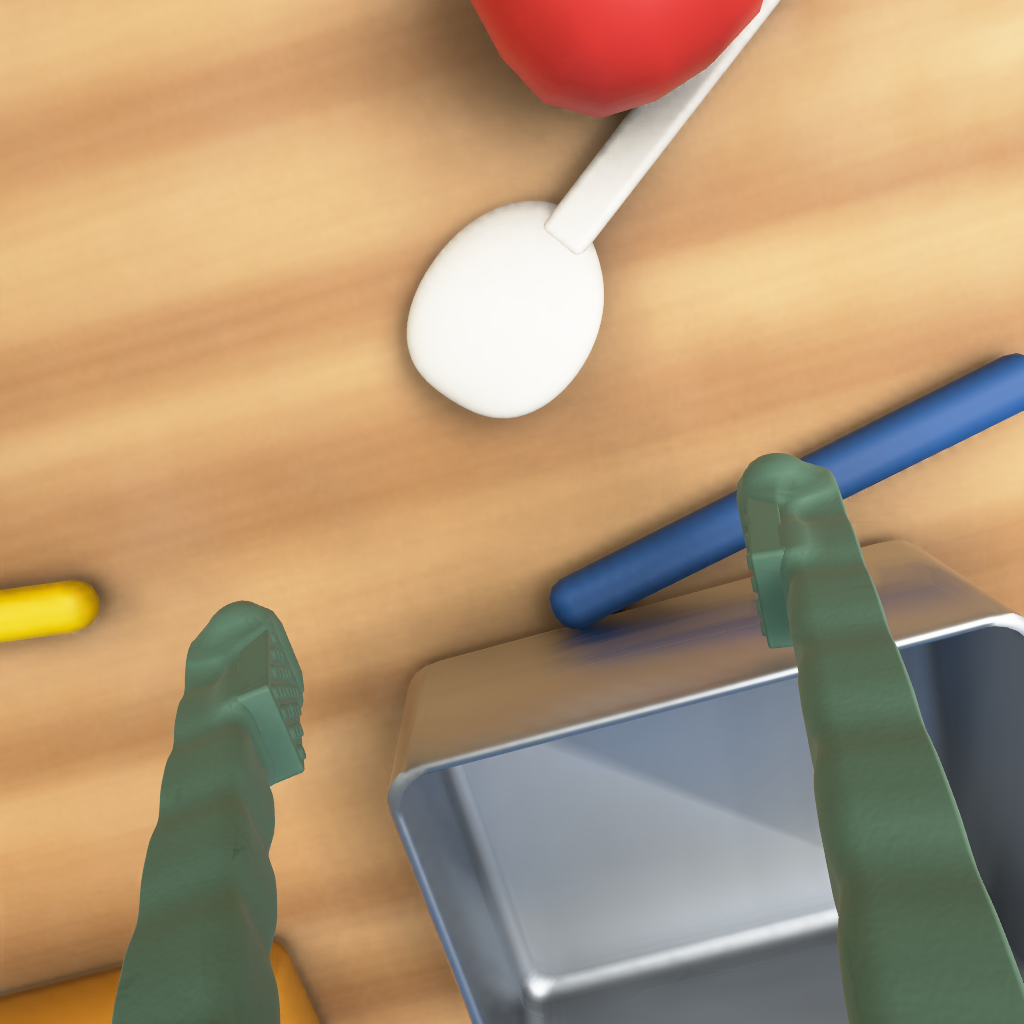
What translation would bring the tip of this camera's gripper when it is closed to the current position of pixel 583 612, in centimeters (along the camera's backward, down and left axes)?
(-2.9, 1.1, -1.8)

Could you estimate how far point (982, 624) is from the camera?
163 millimetres

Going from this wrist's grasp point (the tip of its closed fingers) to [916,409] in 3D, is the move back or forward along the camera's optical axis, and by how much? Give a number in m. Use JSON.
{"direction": "forward", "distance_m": 0.019}

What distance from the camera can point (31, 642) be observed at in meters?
0.213

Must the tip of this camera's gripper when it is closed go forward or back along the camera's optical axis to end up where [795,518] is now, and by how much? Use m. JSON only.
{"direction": "back", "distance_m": 0.032}

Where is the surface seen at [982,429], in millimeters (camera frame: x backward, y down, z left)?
(-192, -20, -111)

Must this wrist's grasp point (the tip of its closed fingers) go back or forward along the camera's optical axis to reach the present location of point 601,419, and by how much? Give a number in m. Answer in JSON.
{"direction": "forward", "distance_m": 0.027}

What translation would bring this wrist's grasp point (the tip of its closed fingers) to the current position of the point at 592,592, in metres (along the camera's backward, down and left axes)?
(-0.028, 0.005, -0.020)

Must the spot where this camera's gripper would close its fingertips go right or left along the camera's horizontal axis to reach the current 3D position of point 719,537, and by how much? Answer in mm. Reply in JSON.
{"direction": "right", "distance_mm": 50}

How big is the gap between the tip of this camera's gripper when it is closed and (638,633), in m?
0.041

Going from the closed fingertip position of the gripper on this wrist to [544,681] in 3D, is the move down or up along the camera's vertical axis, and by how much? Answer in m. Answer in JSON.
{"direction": "down", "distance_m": 0.025}

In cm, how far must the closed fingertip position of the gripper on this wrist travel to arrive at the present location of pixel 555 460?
4.1

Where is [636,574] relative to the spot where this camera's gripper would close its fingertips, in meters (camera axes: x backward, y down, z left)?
(-0.026, 0.001, -0.030)

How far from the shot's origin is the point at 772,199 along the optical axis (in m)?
0.185

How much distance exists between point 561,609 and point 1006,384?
116 mm

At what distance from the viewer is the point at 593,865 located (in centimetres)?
23.5

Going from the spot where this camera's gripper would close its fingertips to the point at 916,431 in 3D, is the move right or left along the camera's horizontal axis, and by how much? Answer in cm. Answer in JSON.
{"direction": "right", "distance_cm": 9.5}

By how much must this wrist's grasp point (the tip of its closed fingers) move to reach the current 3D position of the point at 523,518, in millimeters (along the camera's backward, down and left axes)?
(-34, -13, -3)
